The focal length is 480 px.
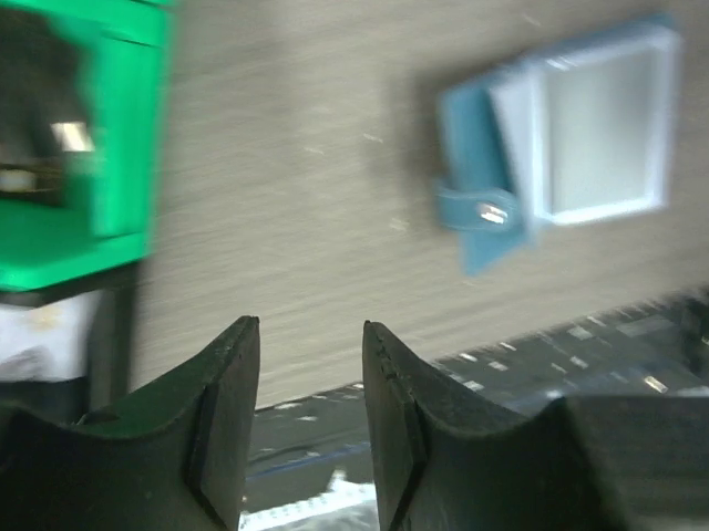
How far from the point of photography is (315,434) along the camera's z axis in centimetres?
36.7

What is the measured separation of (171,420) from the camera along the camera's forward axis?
0.066 meters

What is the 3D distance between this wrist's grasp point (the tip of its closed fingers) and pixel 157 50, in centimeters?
14.8

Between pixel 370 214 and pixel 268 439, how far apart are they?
0.192 meters

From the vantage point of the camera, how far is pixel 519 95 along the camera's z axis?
257 millimetres

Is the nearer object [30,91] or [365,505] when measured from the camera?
[30,91]

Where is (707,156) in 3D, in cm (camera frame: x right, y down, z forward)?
(22.9, -7.1, 32.8)

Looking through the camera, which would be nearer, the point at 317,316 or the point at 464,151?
the point at 464,151

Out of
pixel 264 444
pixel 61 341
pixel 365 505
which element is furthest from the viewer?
pixel 365 505

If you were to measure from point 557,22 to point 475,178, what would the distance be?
0.106 m

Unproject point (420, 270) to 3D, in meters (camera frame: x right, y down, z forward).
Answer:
(0.043, 0.003, 0.322)

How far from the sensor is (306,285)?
0.310m

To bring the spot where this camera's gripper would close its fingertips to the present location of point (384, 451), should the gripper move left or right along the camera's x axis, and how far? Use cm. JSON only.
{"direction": "right", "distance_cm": 2.0}

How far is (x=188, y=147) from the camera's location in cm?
25.7

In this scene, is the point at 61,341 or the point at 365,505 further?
the point at 365,505

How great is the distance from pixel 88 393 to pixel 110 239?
116mm

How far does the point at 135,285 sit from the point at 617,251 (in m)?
0.325

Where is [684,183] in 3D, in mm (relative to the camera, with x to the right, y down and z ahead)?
(218, -55, 334)

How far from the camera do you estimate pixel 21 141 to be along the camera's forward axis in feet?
0.745

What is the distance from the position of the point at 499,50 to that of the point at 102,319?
270mm

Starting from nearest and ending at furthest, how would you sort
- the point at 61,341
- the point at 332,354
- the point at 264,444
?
the point at 61,341
the point at 332,354
the point at 264,444

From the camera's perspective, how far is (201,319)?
0.304 m

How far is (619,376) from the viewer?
402 millimetres

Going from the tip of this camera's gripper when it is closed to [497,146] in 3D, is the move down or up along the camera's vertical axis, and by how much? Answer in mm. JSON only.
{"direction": "up", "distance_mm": 77}

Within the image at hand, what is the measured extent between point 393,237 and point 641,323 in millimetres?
218

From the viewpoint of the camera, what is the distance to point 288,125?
0.866 feet

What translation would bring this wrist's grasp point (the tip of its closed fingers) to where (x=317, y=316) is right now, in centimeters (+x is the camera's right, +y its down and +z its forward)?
(-1.1, 1.6, 17.3)
